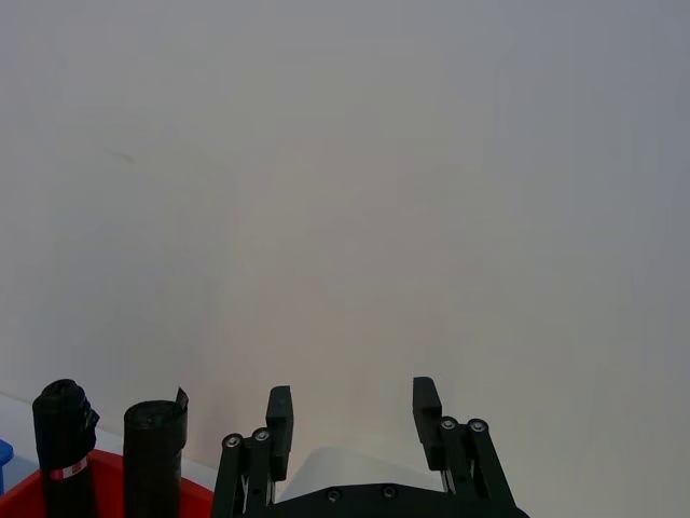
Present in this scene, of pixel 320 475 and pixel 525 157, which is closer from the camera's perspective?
pixel 525 157

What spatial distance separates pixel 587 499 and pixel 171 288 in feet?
1.48

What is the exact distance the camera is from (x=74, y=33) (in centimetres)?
42.0

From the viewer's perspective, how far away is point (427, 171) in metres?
0.35

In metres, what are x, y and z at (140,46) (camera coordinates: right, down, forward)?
(-0.193, -0.203, 0.403)

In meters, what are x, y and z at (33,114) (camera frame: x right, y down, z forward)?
(-0.337, -0.158, 0.459)

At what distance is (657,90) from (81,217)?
546 mm

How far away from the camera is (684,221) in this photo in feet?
1.00

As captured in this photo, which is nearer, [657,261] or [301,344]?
[657,261]

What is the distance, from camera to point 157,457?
338mm

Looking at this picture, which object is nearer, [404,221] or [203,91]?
[404,221]

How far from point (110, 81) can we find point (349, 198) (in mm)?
273

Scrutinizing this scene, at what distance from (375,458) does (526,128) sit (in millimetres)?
319

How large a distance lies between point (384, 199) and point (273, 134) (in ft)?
0.39

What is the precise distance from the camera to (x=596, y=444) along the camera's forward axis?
1.194 ft

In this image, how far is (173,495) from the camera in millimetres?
358

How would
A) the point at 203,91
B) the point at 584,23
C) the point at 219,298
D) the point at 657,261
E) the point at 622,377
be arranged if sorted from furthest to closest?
1. the point at 219,298
2. the point at 203,91
3. the point at 622,377
4. the point at 657,261
5. the point at 584,23

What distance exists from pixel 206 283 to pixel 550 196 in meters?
0.33

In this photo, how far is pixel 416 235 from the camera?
368mm

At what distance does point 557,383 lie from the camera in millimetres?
362

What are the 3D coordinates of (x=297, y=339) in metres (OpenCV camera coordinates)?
(-0.046, 0.081, 0.429)

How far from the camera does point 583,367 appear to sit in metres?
0.35

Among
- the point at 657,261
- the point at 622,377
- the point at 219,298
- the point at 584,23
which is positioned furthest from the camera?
the point at 219,298
